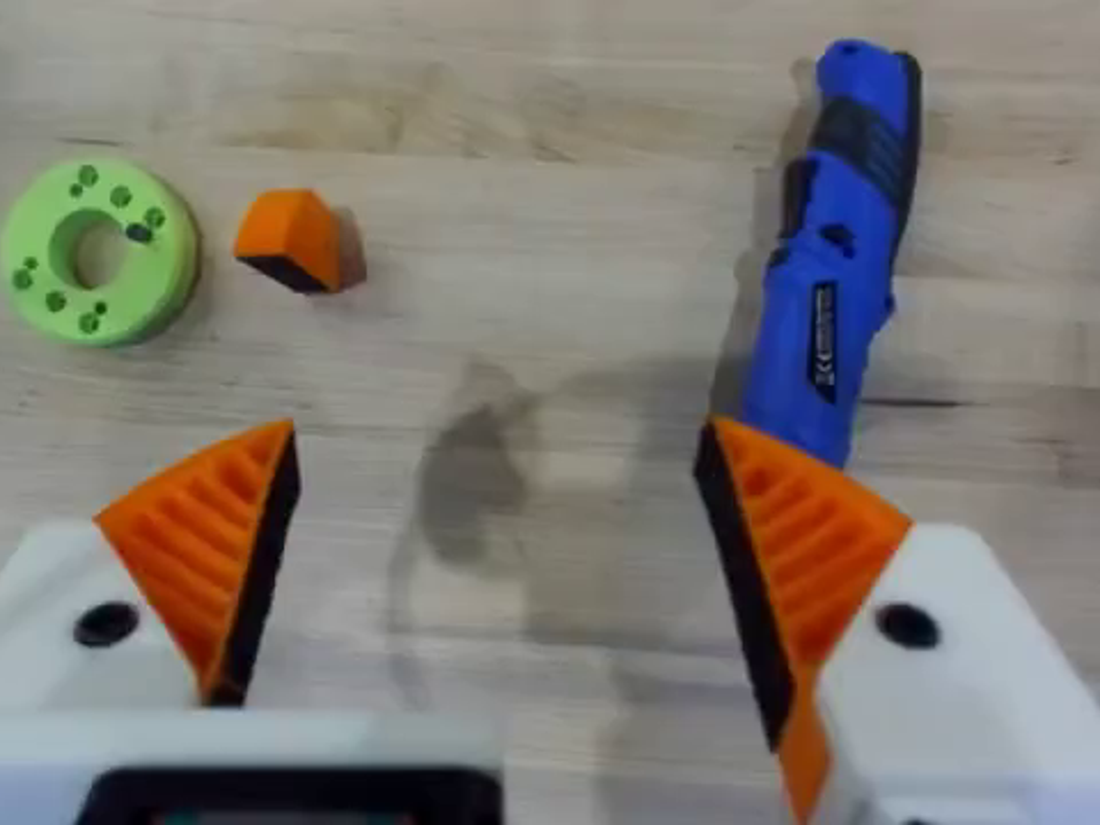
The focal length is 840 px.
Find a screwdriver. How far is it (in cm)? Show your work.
Pixel: (842, 264)
Endpoints: (779, 236), (892, 265)
Apparent size = √((892 - 779)² + (265 - 236)²) = 117 px
Actual size ≈ 4.7 cm
Distance from the camera = focal length · actual size / apparent size = 840 · 4.7 / 117 = 33.7 cm
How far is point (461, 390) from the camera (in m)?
0.397
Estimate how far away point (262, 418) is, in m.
0.402
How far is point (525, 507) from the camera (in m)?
0.393
